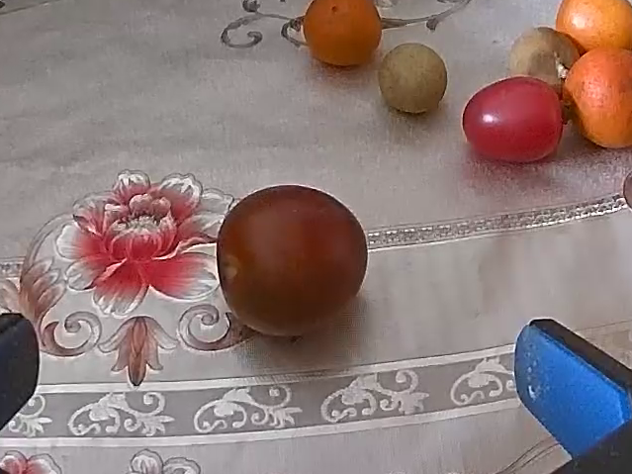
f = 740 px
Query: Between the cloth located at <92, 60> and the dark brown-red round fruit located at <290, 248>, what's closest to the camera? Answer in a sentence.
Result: When the cloth located at <92, 60> and the dark brown-red round fruit located at <290, 248> are compared by distance to the camera, the closer is the dark brown-red round fruit.
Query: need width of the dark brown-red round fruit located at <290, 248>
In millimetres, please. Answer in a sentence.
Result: A gripper closing on the dark brown-red round fruit located at <290, 248> needs an opening of about 41 millimetres.
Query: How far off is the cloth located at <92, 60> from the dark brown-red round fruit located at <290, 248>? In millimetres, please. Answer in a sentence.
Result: The 3D distance between the dark brown-red round fruit located at <290, 248> and the cloth located at <92, 60> comes to 155 millimetres.
